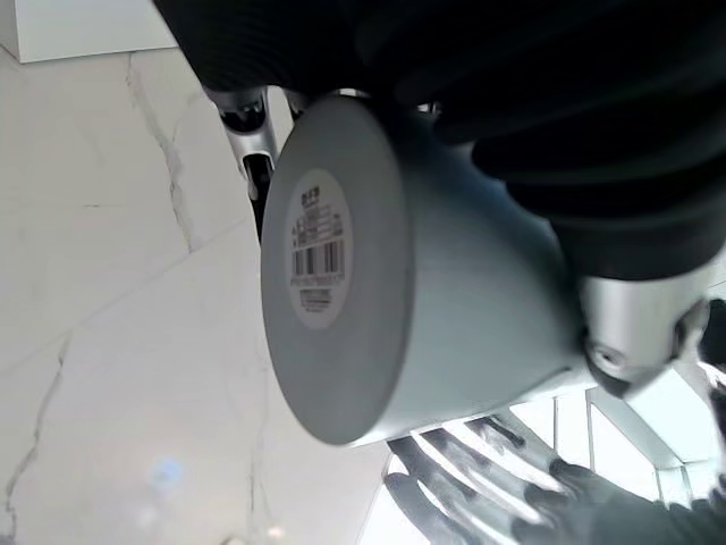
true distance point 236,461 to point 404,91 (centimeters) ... 66.2
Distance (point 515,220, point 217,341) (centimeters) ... 61.7
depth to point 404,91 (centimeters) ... 6.0
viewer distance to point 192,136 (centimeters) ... 63.3
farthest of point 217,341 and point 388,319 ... point 217,341
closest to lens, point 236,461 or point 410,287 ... point 410,287
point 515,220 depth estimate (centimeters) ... 7.5
